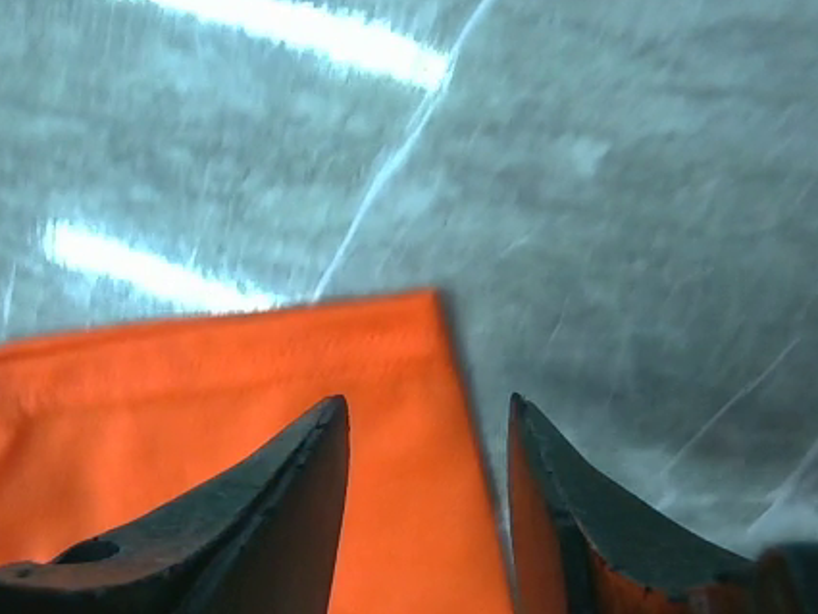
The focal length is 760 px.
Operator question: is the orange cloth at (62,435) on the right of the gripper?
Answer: no
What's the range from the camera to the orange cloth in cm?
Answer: 20.6
